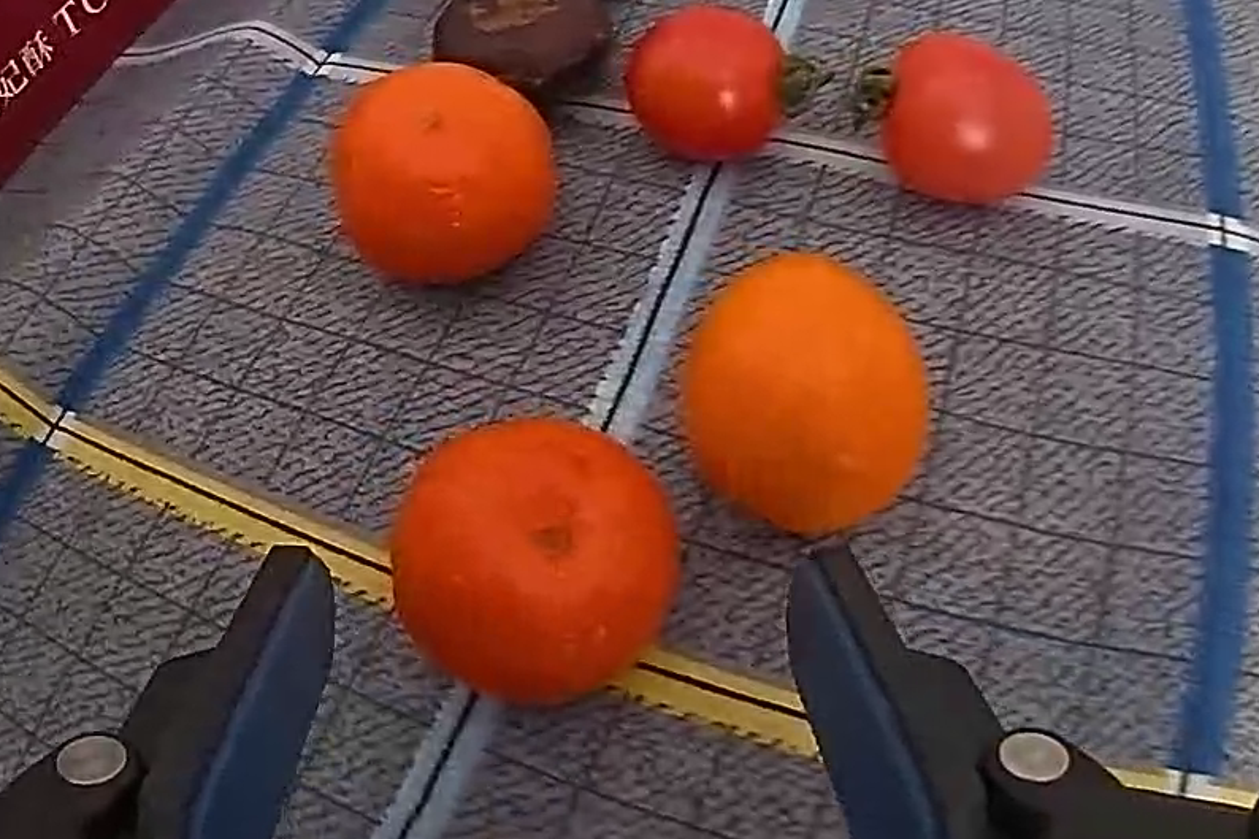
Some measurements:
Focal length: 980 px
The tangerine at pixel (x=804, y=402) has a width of 3.7cm.
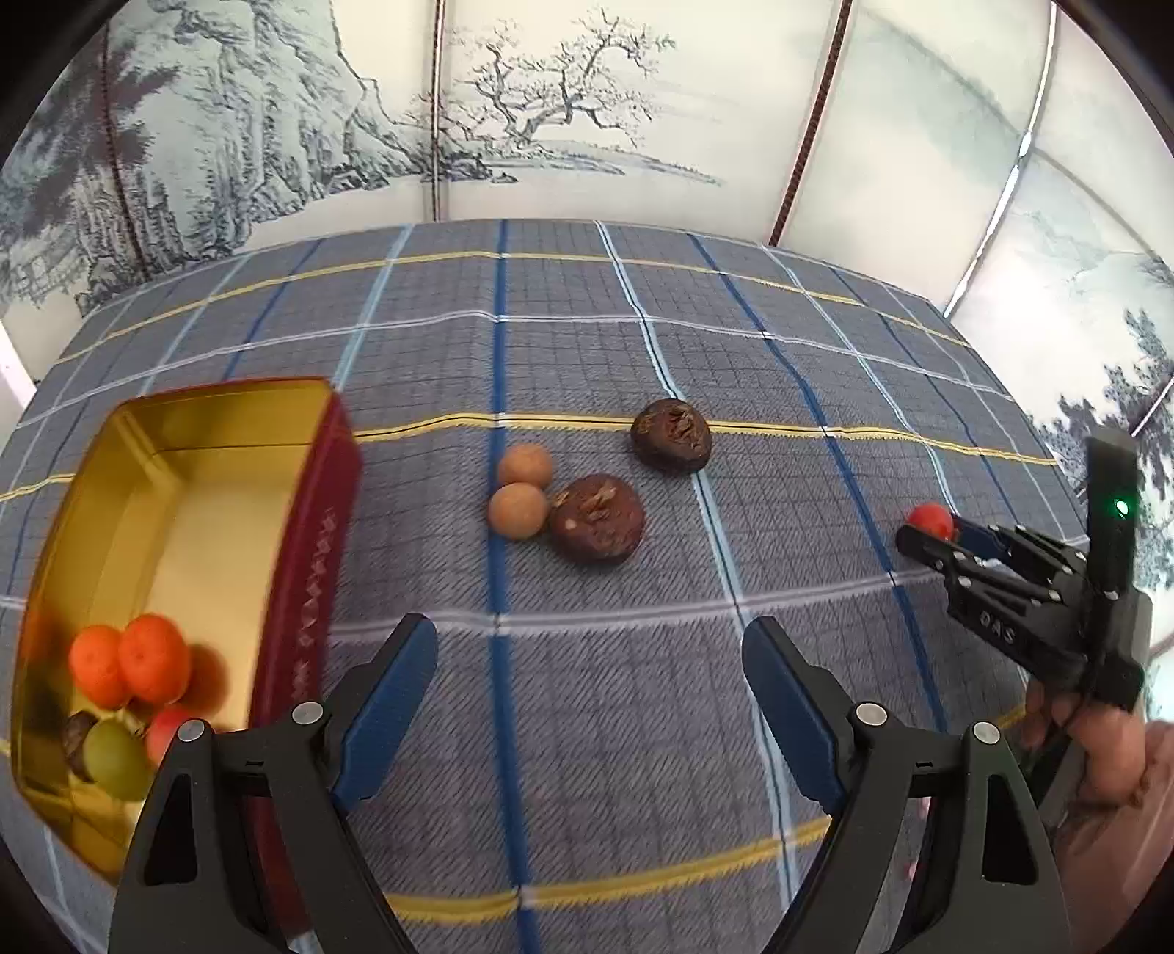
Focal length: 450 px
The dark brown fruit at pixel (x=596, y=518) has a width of 4.0cm.
